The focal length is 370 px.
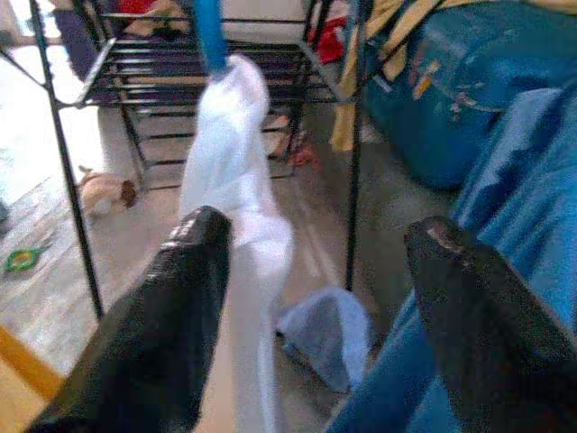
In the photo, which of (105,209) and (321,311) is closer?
(321,311)

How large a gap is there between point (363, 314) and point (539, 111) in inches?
26.44

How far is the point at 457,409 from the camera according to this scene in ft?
0.25

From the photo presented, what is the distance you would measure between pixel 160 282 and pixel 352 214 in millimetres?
750

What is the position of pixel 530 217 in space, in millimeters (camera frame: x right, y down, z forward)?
(130, 2, 196)

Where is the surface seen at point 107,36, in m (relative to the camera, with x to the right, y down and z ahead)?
(-0.428, -0.421, 0.874)

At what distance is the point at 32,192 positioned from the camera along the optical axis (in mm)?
1218

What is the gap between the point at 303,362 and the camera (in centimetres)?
82.6

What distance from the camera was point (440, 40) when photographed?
1.972 feet

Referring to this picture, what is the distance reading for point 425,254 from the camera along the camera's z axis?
89mm

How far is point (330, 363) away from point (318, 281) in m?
0.24

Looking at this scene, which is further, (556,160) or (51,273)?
(51,273)

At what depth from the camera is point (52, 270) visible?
982mm

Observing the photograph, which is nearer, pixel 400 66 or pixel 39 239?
pixel 400 66

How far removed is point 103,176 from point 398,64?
96.8 centimetres

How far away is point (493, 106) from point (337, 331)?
54.4 cm

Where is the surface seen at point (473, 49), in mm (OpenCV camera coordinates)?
(281, -248, 553)

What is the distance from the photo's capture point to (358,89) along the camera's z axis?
2.305ft

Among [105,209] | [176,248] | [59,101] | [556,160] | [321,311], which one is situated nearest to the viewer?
[176,248]

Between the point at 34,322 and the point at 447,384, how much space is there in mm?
1031

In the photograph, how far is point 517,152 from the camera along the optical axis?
25.9cm

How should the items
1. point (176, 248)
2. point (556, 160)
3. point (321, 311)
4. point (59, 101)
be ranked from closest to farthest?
point (176, 248) < point (556, 160) < point (59, 101) < point (321, 311)

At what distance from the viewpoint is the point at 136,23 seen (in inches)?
59.97
